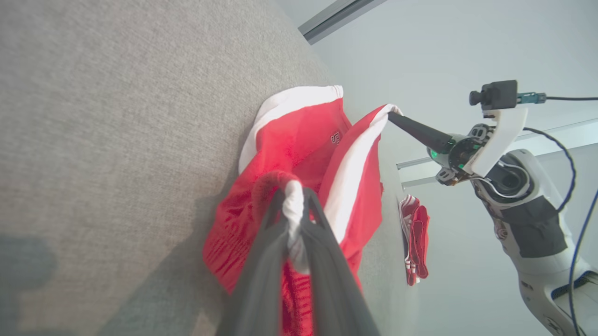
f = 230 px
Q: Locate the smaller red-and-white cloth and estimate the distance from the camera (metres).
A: (416, 238), 0.479m
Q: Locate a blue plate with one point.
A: not in the image
